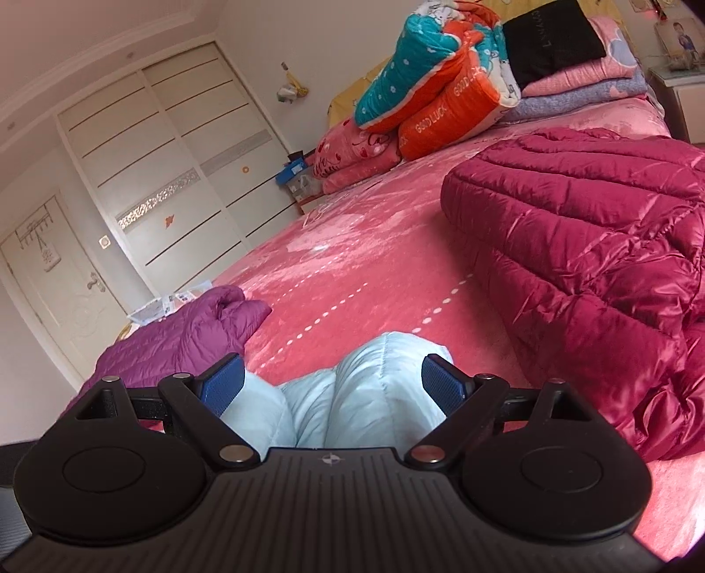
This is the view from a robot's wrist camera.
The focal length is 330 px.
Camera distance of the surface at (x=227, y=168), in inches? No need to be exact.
95 inches

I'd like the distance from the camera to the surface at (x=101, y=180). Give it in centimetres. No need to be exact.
185 centimetres

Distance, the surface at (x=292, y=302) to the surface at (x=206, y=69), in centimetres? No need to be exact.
279 centimetres

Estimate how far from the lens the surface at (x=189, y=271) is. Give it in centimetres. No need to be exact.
226 centimetres

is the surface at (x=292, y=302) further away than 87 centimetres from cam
no

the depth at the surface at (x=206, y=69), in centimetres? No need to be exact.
226 centimetres

